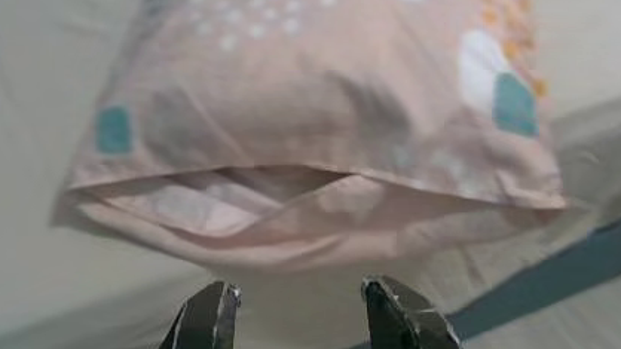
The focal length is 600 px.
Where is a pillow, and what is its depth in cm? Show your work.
Location: (321, 95)
Endpoints: (115, 73), (535, 73)
Apparent size = 535 - 115 = 420 px
Actual size: about 37.2 cm
Distance from the camera = focal length * actual size / apparent size = 600 * 37.2 / 420 = 53.1 cm
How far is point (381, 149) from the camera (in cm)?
48.2
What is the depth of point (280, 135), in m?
0.506
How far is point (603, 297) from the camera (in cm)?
100.2
